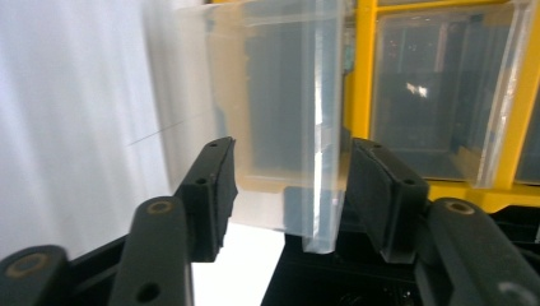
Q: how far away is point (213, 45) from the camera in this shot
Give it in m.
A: Approx. 0.209 m.
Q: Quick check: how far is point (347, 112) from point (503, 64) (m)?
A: Approx. 0.097 m.
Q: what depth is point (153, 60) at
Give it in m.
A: Approx. 0.157 m.
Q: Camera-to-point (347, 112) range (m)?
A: Approx. 0.206 m.
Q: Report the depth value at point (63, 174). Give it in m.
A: Approx. 0.111 m.
